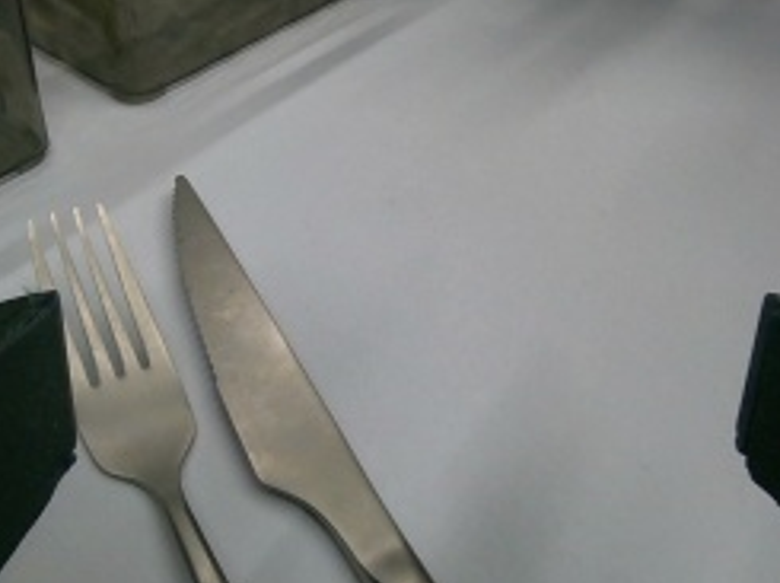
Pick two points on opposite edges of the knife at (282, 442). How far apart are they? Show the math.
Physical size ≈ 2.1 cm
Edge pixels: (252, 461), (330, 413)
Size in pixels = sqrt((330 - 252)^2 + (461 - 413)^2) = 92 px
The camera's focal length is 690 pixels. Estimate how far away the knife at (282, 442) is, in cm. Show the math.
Depth = focal length * physical size / size in pixels = 690 * 2.1 / 92 = 15.8 cm
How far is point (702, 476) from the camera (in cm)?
16.2
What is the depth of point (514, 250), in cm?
20.8
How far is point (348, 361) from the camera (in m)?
0.17
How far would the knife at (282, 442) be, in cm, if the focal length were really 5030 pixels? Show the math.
Depth = focal length * physical size / size in pixels = 5030 * 2.1 / 92 = 114.8 cm
